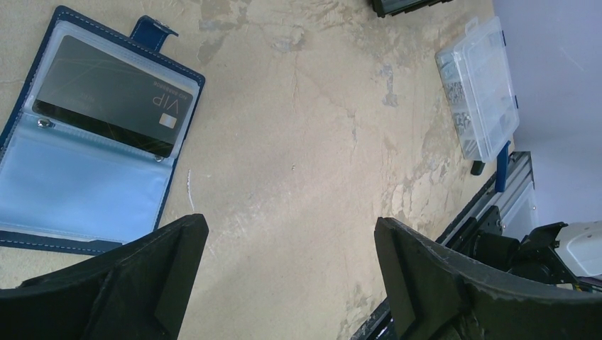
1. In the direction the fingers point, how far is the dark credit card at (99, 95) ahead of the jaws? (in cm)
9.6
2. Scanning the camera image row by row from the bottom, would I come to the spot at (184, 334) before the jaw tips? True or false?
true
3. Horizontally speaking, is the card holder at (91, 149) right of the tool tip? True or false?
false
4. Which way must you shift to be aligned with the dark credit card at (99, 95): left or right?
left
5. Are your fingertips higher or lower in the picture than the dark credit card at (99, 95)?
lower
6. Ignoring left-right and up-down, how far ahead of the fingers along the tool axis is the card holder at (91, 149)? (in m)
0.070
